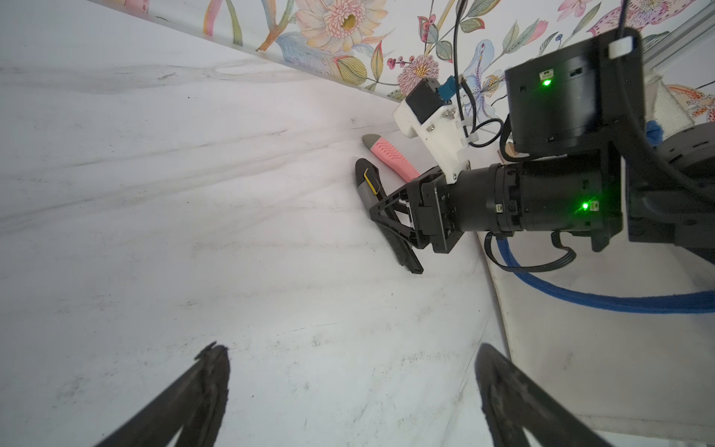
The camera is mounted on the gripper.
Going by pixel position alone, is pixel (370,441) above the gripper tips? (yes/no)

no

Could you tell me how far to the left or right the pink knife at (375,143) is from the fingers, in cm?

3.2 cm to the right

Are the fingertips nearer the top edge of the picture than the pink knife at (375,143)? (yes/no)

no

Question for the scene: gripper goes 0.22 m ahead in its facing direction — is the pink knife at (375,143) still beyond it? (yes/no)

yes

